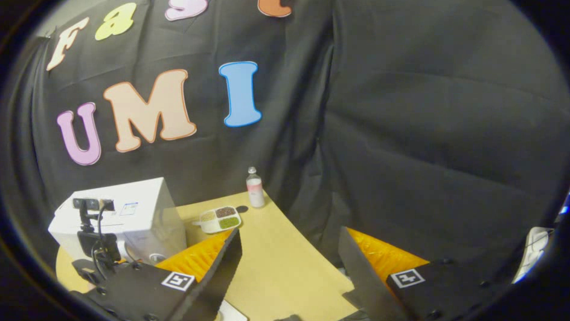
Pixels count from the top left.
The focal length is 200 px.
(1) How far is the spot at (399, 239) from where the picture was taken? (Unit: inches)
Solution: roughly 26.5 inches
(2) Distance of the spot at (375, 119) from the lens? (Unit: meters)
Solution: roughly 0.697 meters
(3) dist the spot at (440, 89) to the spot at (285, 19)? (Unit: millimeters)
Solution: roughly 810 millimeters
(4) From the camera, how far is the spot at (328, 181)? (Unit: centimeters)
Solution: roughly 102.5 centimeters
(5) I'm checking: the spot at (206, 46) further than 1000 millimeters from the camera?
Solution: no
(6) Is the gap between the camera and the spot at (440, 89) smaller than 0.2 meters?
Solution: no
